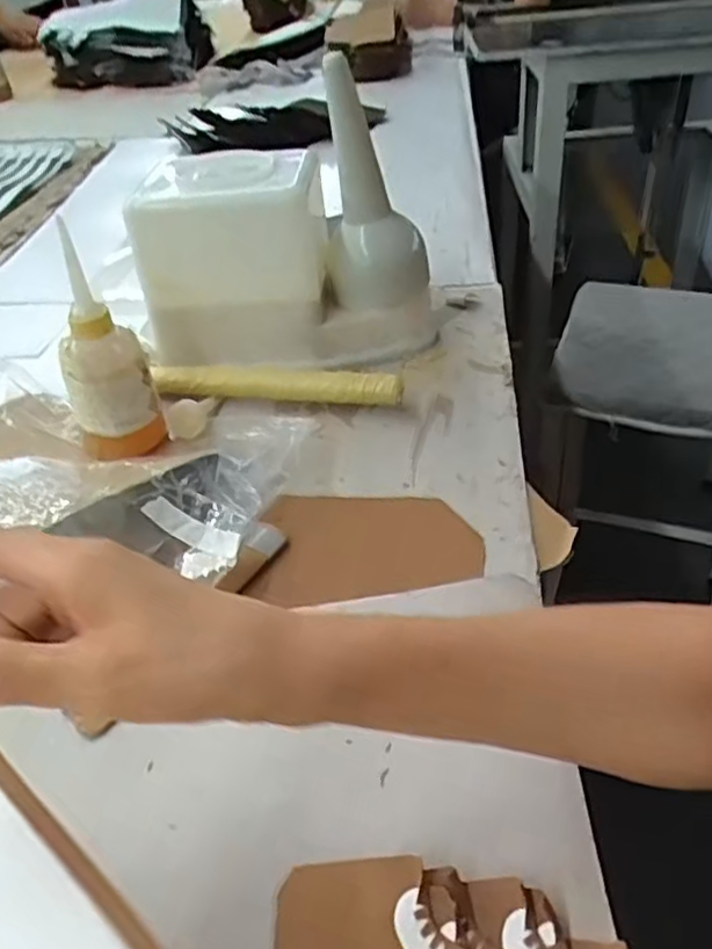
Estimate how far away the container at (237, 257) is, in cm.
65.8
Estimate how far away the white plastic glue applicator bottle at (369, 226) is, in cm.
63.3
